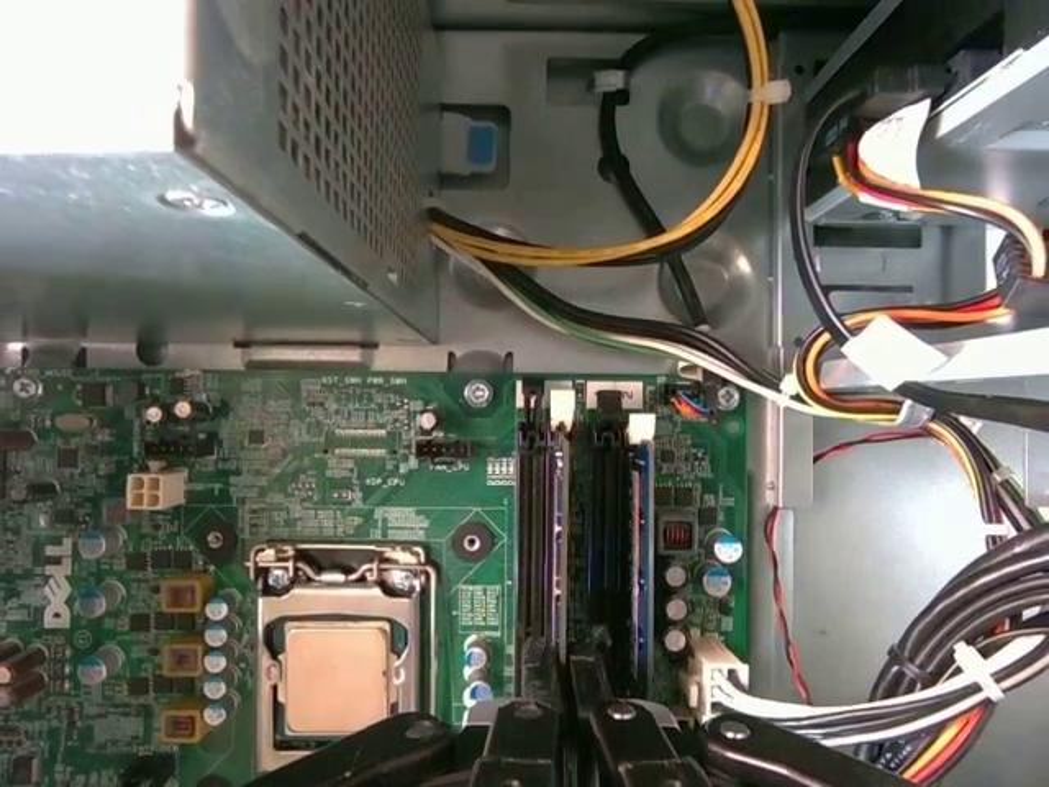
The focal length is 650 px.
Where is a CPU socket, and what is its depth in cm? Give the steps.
Pixel: (348, 640)
Edges: (258, 657), (435, 651)
Span in pixels = sqrt((435 - 258)**2 + (657 - 651)**2) = 177 px
Actual span ~ 5.0 cm
Distance from the camera = focal length * actual span / span in pixels = 650 * 5.0 / 177 = 18.4 cm
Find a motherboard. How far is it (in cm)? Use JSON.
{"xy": [259, 564], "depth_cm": 18.5}
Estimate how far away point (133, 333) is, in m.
0.176
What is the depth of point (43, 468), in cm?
18.8
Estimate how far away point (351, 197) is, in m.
0.099
